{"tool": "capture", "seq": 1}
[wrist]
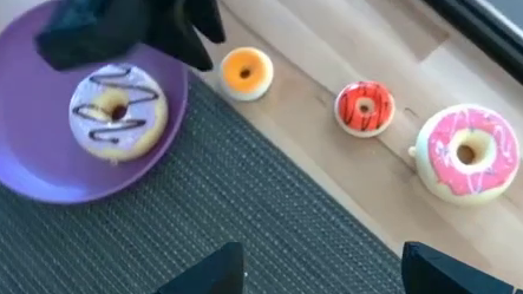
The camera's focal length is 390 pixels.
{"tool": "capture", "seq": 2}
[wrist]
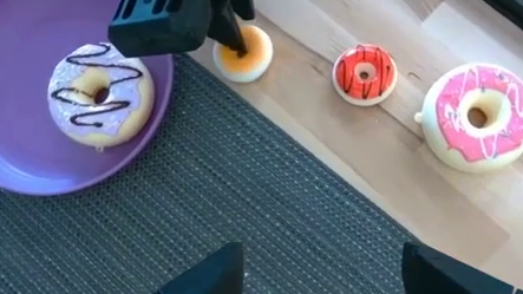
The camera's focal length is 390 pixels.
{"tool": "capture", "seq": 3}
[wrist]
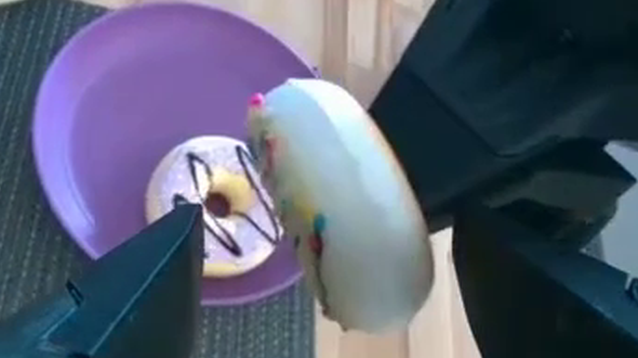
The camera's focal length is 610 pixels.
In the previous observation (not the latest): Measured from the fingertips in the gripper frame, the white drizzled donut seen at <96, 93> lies 0.174m left, 0.026m up and 0.229m forward.
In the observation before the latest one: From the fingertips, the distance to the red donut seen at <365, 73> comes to 0.241m.
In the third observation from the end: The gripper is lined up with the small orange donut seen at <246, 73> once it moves 0.055m left and 0.040m up.
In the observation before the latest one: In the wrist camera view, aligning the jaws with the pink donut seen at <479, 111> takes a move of 0.133m right and 0.015m up.
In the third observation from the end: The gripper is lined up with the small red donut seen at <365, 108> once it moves 0.051m right and 0.012m up.
